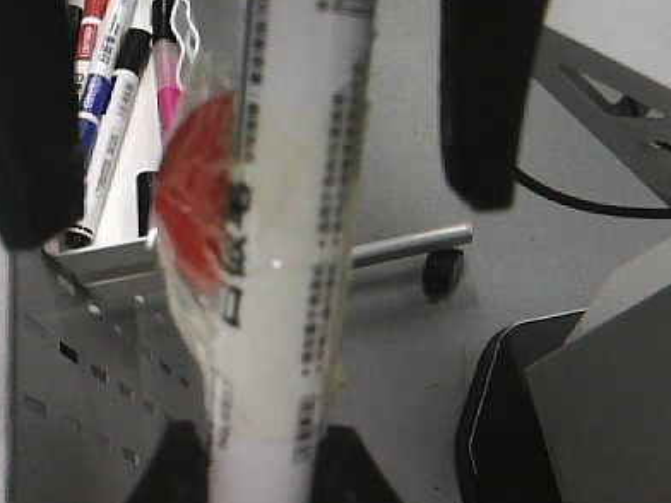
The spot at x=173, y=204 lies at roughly 10.4 centimeters from the camera.
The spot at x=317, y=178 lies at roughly 9.0 centimeters from the camera.
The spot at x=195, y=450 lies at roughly 10.1 centimeters from the camera.
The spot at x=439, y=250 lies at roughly 114.3 centimeters from the camera.
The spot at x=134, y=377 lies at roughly 54.7 centimeters from the camera.
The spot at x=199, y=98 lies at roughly 10.2 centimeters from the camera.
